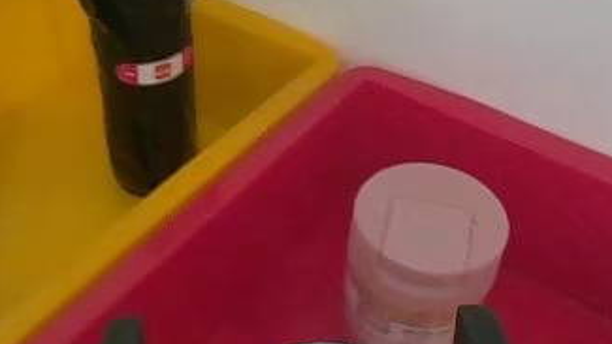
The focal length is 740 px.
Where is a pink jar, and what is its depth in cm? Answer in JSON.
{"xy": [426, 252], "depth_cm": 22.6}
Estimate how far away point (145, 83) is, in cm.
30.6
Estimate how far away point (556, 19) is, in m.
0.269
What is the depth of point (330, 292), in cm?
31.0
